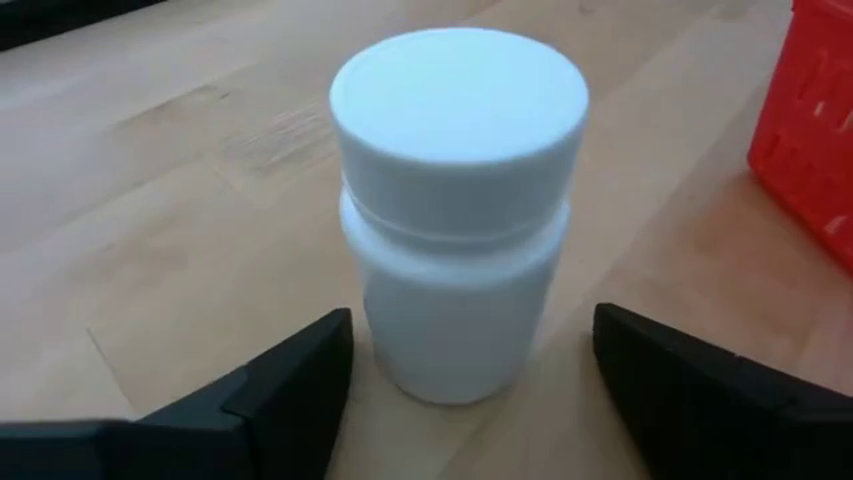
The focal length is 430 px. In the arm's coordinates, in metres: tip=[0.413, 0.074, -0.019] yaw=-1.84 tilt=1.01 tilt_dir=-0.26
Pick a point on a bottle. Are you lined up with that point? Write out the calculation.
Bottle: pixel (457, 200)
Going straight down, the gripper lands at: (470, 319)
Gap right in the picture ≈ -0.005 m
Gap up in the picture ≈ -0.015 m (measured parallel to the ground, though from here the point appears above the landing spot)
Picture right, in the arm's axes = (cos(yaw), sin(yaw)) = (cos(-1.84), sin(-1.84)) = (-0.266, -0.964)
Picture up, in the arm's axes = (-sin(yaw), cos(yaw)) = (0.964, -0.266)
Move = gap right × picture right + gap up × picture up = -0.005 × (-0.266, -0.964) + (-0.015) × (0.964, -0.266) = (-0.013, 0.009) m
New position = tip + move = (0.413, 0.074) + (-0.013, 0.009) = (0.400, 0.083) m
Distance to move = √((-0.013)² + 0.009²) = 0.016 m
Lined up (within 0.02 m)? 0.016 < 0.02, so yes
